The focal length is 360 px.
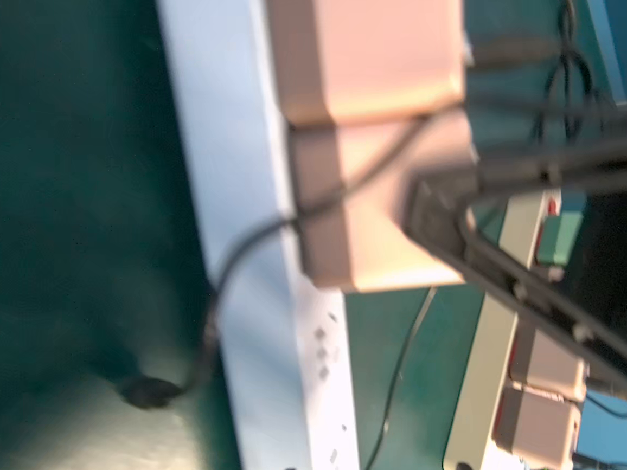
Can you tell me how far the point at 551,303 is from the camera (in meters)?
0.081

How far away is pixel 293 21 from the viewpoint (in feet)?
0.289

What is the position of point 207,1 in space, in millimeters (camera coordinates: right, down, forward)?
(-23, -51, 95)

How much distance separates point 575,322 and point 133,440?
12.7cm

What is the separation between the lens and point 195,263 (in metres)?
0.126

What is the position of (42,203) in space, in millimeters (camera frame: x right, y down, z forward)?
(-64, -7, 103)

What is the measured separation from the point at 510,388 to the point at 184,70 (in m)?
0.250

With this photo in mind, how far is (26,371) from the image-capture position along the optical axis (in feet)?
0.331

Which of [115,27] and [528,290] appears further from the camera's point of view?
[115,27]

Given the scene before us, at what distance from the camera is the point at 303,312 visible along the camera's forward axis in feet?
0.339

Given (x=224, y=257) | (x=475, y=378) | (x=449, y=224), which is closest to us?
(x=449, y=224)

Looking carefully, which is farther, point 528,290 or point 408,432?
point 408,432

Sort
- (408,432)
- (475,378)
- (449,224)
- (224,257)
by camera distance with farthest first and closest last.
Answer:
(475,378), (408,432), (224,257), (449,224)

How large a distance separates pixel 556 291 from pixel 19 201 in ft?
0.427

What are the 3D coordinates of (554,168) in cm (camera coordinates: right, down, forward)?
(5.2, -1.3, 7.2)

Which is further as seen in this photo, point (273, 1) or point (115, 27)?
point (115, 27)

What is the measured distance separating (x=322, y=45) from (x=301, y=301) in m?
0.060

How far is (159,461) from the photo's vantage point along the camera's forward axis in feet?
0.393

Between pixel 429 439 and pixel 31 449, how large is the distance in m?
0.204

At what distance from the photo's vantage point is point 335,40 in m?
0.085

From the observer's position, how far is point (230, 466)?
0.439 ft

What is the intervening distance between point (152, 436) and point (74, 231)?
6.1cm

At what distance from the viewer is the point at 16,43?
3.95 inches
